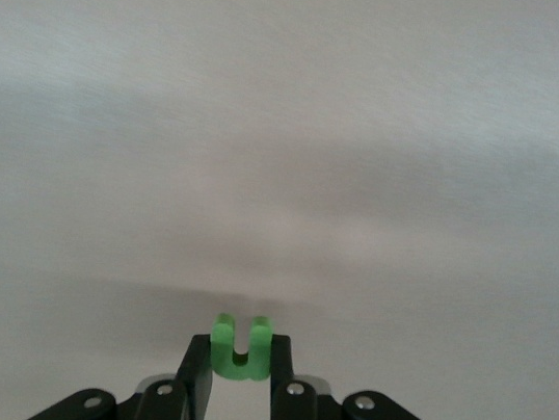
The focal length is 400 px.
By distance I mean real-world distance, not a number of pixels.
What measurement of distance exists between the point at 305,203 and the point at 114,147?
0.083 meters

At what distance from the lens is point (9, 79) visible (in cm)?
15.9

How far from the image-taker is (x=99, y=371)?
0.605ft

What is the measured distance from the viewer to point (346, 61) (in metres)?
0.159

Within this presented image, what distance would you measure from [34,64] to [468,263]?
0.648ft

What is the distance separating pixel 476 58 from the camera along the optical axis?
0.525ft

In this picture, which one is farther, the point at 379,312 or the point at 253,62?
the point at 379,312

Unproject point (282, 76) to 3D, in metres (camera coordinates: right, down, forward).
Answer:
(0.001, -0.052, 0.160)

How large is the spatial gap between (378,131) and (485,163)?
0.152 feet

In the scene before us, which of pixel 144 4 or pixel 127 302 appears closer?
pixel 144 4

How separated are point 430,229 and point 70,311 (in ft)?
0.539

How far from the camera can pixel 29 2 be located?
0.505 ft

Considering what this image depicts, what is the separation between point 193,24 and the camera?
15.6 cm

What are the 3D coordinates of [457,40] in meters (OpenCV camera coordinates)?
(0.069, -0.065, 0.159)

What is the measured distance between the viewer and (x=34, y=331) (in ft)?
0.592

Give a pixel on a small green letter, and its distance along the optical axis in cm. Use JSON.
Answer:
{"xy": [260, 356], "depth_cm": 14.8}

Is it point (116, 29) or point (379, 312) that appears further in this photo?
point (379, 312)

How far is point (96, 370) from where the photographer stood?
0.184 meters
